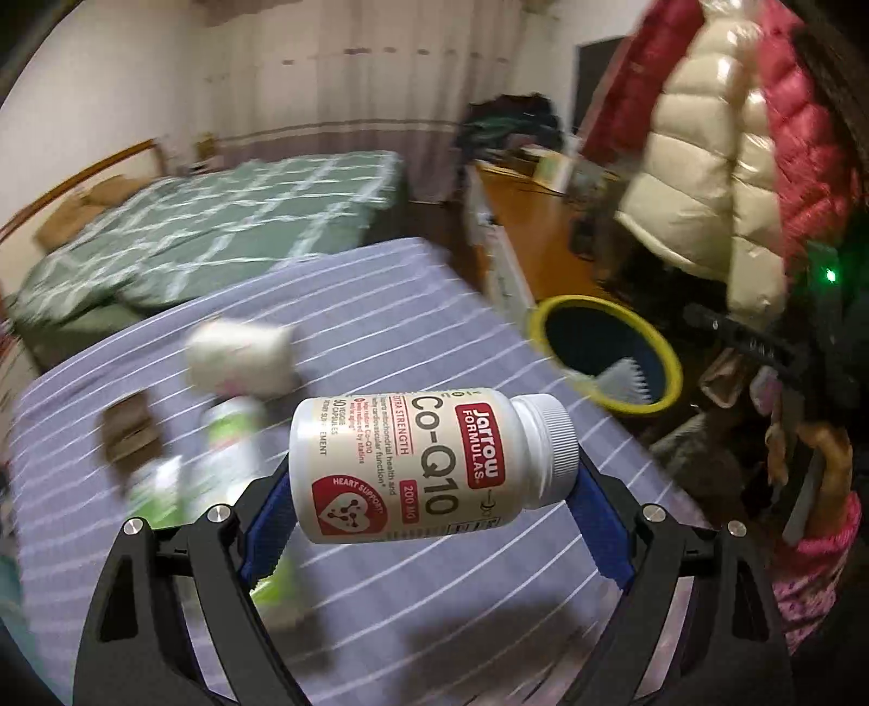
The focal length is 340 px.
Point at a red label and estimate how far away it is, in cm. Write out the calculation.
Pixel: (481, 437)
Edge pixels: (474, 403), (488, 487)
Apparent size = √((488 − 474)² + (487 − 403)²) = 85 px
Physical size ≈ 2.4 cm
Depth = focal length × physical size / apparent size = 340 × 2.4 / 85 = 9.6 cm
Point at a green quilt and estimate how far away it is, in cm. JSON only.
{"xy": [185, 239], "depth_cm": 91.2}
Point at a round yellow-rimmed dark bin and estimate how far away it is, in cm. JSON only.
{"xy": [586, 334], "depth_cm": 52.5}
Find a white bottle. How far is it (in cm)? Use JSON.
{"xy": [411, 464], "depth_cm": 8.2}
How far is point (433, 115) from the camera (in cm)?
227.5
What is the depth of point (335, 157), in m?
1.753
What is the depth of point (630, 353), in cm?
48.3
